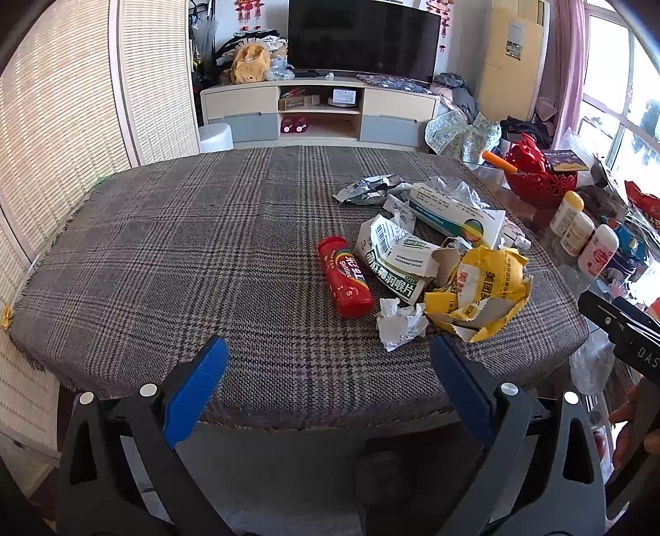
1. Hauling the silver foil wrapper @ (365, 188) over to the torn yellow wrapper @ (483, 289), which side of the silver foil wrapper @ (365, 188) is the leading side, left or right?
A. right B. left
A
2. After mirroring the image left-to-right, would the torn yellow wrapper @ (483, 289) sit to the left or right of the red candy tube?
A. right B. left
B
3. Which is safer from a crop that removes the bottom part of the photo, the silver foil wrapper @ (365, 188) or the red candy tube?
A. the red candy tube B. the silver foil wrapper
B
